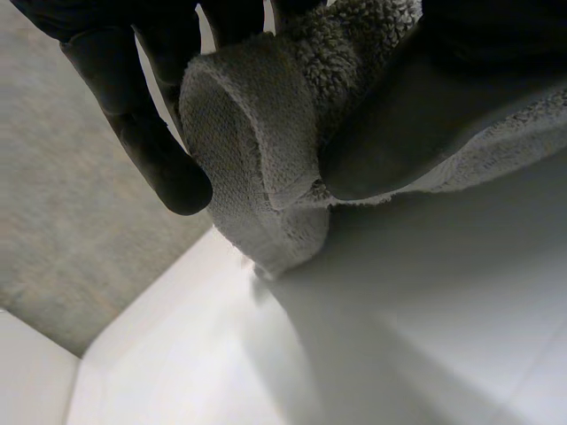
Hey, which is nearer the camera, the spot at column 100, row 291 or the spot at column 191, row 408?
spot at column 191, row 408
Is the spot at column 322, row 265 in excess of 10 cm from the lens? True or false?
True
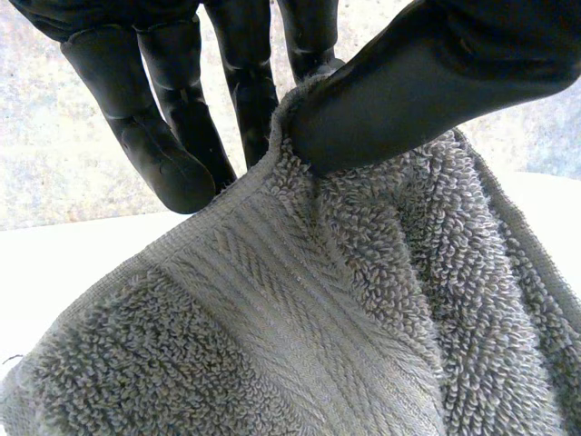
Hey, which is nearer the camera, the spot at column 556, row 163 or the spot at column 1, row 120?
spot at column 1, row 120
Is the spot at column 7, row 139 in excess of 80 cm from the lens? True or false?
False
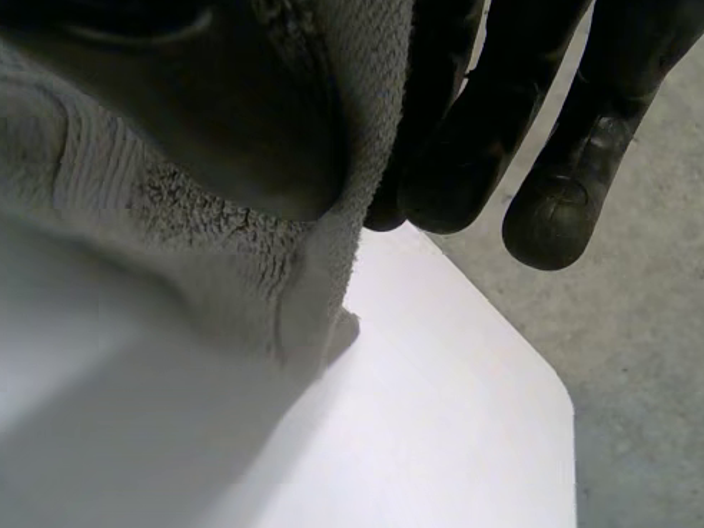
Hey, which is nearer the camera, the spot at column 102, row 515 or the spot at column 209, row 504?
spot at column 102, row 515
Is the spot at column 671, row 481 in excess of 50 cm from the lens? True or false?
True
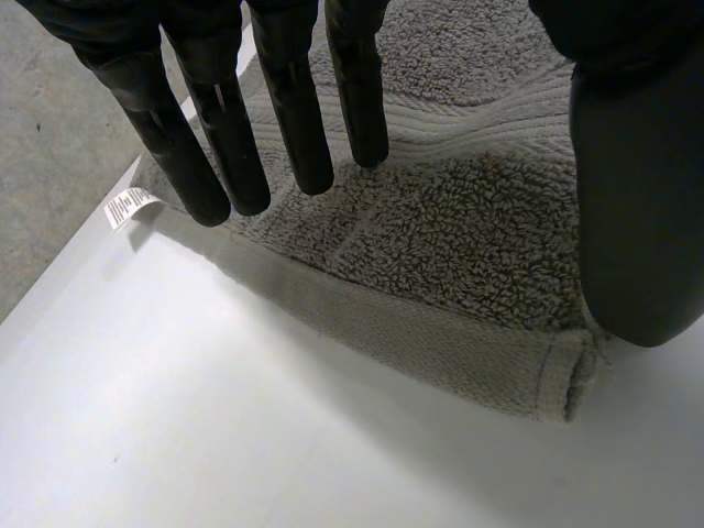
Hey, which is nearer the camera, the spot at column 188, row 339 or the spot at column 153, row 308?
spot at column 188, row 339
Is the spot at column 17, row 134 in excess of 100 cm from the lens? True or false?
False
